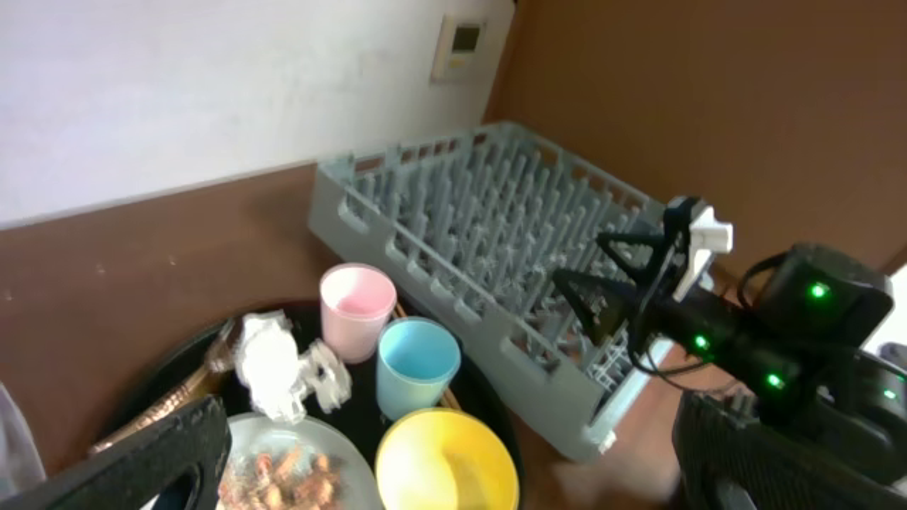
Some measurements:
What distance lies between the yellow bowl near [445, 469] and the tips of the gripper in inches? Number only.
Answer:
14.5
